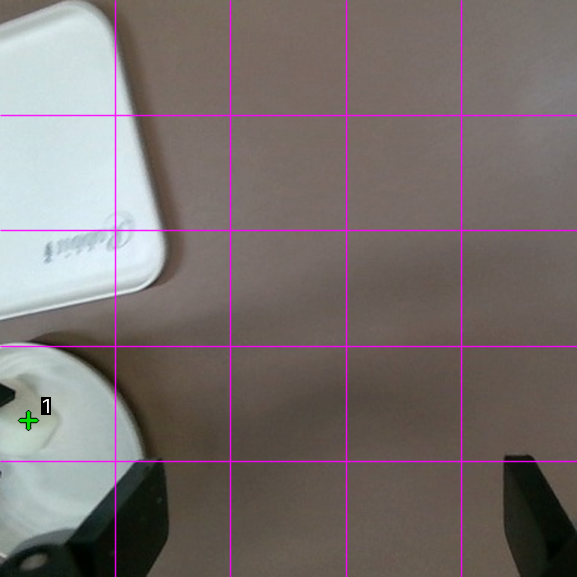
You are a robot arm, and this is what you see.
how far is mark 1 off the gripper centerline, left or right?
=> 26.5 centimeters to the left.
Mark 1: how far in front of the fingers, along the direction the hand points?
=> 28.7 centimeters.
